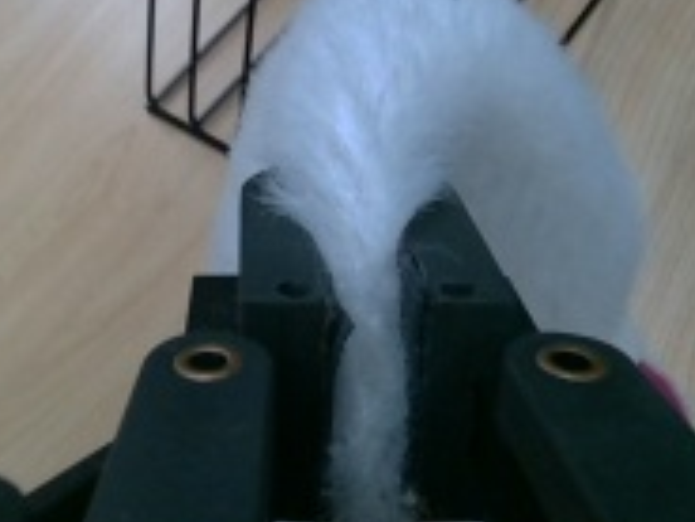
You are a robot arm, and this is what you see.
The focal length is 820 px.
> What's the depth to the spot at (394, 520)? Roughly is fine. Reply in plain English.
The spot at (394, 520) is at a depth of 3 inches.
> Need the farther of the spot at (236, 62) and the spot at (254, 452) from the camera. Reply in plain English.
Checking the spot at (236, 62) against the spot at (254, 452), the farther from the camera turns out to be the spot at (236, 62).
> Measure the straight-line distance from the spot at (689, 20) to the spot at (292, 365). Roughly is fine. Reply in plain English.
Taking depth into account, the spot at (689, 20) and the spot at (292, 365) are 15 inches apart.
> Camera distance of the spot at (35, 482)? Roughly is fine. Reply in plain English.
From the viewpoint of this photo, the spot at (35, 482) is 13 inches away.
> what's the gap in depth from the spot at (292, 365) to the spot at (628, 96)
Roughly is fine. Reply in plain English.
Behind the spot at (292, 365), at a greater camera distance, sits the spot at (628, 96), by 12 inches.
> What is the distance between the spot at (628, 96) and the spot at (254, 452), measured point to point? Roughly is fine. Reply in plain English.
The straight-line distance between the spot at (628, 96) and the spot at (254, 452) is 14 inches.
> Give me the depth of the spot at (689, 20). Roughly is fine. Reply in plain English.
The distance between the camera and the spot at (689, 20) comes out to 15 inches.
